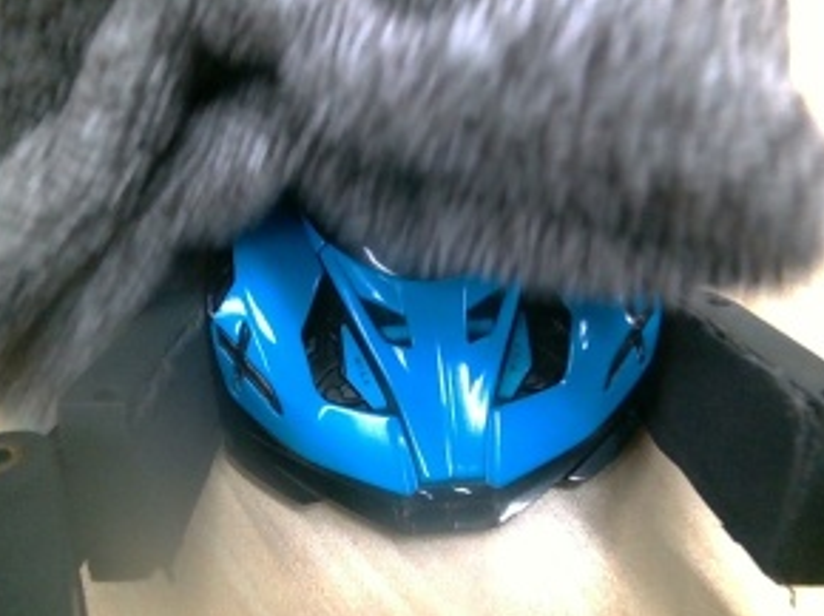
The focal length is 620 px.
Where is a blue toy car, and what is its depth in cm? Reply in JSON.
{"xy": [427, 393], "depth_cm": 7.5}
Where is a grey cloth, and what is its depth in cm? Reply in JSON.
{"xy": [521, 109], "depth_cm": 6.1}
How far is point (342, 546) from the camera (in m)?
0.095
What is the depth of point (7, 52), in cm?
7.8
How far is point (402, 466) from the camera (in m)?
0.074
